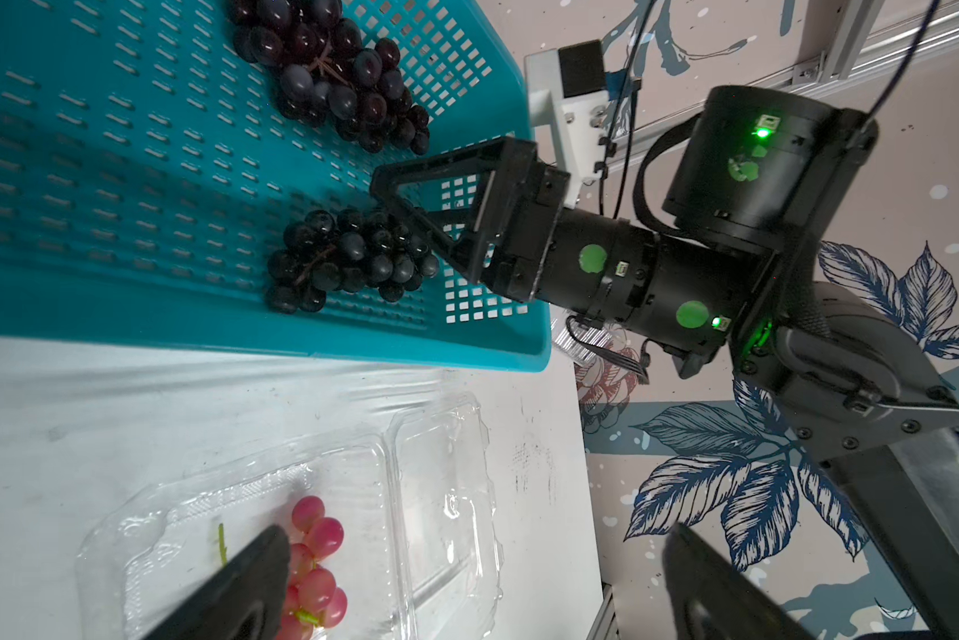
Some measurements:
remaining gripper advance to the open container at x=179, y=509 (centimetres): 6.4
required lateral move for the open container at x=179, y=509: left
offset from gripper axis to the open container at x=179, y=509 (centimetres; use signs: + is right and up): -14.2, -6.9
